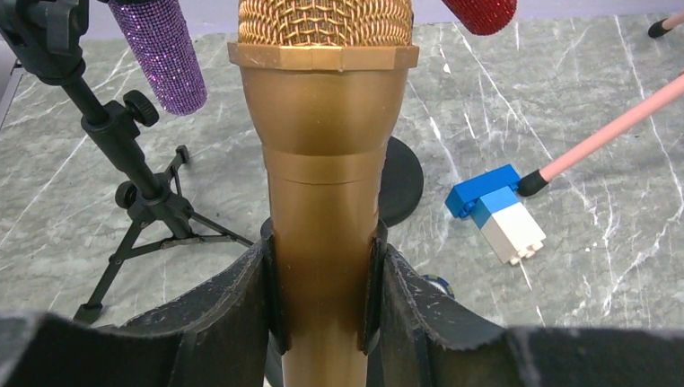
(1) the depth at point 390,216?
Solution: That's 35.7 centimetres.
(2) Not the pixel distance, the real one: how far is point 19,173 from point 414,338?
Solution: ~46.3 centimetres
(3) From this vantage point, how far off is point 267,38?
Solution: About 8.8 centimetres from the camera.
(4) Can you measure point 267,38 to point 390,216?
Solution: 28.1 centimetres
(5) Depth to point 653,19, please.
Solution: Its depth is about 55.1 centimetres.
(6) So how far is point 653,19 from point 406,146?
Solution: Looks like 45.7 centimetres.
